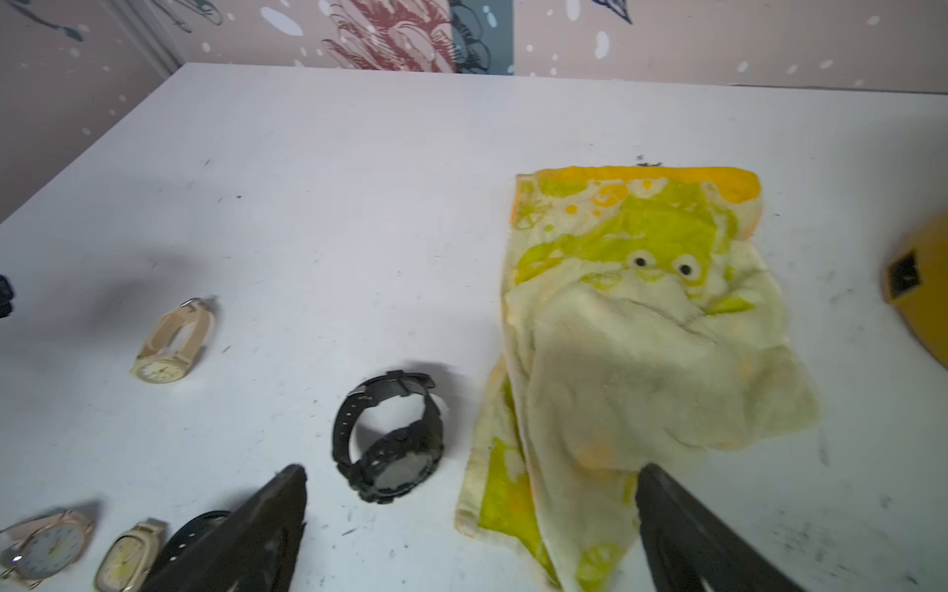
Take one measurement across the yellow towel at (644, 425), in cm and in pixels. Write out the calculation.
Real size ≈ 31.7 cm
Edge pixels: (618, 567), (692, 167)
Size in the image = √((692 − 618)² + (567 − 167)²) = 407 px
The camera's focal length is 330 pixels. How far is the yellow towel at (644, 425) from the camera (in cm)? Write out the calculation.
Depth = focal length × real size / size in the image = 330 × 31.7 / 407 = 25.7 cm
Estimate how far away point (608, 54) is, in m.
0.427
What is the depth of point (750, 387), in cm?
21.7
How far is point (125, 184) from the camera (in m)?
0.441
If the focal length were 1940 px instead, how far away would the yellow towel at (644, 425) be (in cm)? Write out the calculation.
Depth = focal length × real size / size in the image = 1940 × 31.7 / 407 = 151.1 cm
